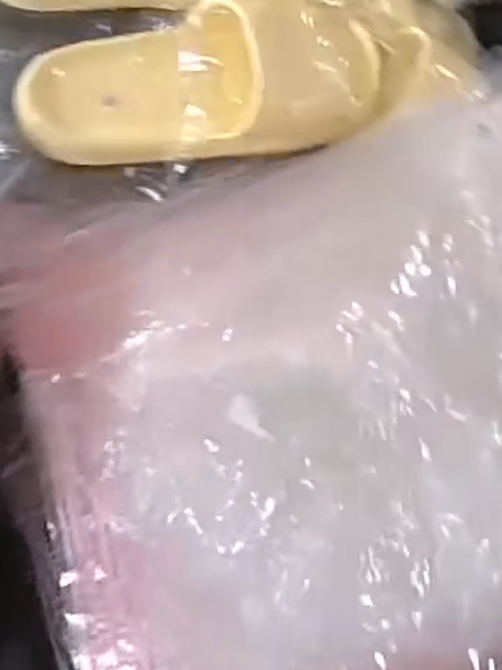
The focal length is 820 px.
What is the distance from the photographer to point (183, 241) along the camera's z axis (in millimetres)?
549

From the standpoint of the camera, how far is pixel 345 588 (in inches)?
19.84

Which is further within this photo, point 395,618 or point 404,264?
point 404,264

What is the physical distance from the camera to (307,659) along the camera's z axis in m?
0.49

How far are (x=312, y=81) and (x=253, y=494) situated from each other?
263 millimetres

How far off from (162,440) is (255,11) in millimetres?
280

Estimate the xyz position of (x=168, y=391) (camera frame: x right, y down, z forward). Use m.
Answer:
(-0.050, 0.032, 0.554)

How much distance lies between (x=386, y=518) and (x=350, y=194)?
0.668 ft

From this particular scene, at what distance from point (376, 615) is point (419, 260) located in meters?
0.21

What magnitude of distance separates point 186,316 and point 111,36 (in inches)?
7.50

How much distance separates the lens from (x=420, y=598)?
1.636 feet

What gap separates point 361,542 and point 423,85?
1.026 feet

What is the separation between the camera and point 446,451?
0.53m

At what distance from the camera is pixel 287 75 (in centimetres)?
51.2

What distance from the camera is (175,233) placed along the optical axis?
1.796ft

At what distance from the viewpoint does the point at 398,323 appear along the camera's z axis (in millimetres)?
546

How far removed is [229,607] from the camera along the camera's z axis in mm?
509

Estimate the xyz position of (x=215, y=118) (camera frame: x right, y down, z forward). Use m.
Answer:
(-0.023, -0.139, 0.511)

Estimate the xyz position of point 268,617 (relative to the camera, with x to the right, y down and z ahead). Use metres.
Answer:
(0.013, 0.152, 0.504)
